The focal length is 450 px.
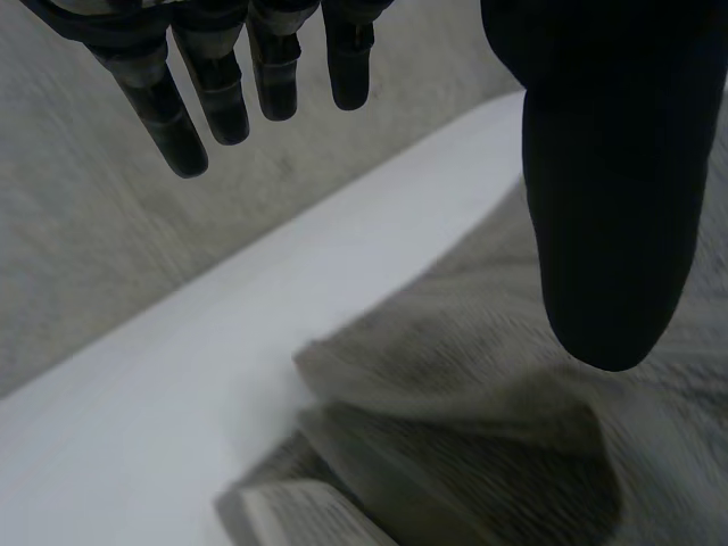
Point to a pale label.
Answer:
(284, 518)

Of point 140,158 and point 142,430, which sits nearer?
point 142,430

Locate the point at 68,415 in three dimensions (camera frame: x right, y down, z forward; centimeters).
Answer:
(-25.2, 11.8, 37.6)

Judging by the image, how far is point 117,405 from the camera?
0.351 m

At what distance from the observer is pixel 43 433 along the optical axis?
36.5cm

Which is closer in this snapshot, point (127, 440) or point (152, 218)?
point (127, 440)

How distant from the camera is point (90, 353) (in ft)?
1.677

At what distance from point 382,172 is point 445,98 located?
23.4 cm

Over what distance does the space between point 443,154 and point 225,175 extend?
12.11 inches

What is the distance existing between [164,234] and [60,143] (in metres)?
0.149

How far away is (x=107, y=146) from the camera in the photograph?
531mm

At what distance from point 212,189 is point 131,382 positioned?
30.6 centimetres

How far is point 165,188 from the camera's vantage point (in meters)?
0.571

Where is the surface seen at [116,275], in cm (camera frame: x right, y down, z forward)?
(-30.9, -0.1, 55.2)

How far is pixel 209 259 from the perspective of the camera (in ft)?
2.008

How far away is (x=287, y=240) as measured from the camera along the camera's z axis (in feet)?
1.879

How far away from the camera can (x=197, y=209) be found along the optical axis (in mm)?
596

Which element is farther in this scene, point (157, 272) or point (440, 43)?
point (440, 43)
